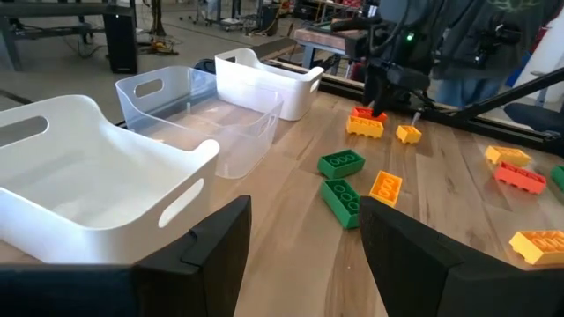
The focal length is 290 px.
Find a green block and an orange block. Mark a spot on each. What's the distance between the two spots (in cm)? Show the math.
Green block: pixel (339, 195), depth ≈ 34.0 cm
Orange block: pixel (384, 192), depth ≈ 35.5 cm
Difference across the image ≈ 5.9 cm
Depth difference = 35.5 − 34.0 = 1.5 cm
Total distance = √(difference across the image² + depth difference²) = √(5.9² + 1.5²) = 6.1 cm
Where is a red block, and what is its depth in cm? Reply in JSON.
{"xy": [525, 180], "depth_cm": 45.0}
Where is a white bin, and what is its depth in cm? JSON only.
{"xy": [104, 190], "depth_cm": 30.6}
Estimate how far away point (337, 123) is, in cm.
56.8
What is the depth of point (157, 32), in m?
4.120
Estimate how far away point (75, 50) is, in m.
3.420
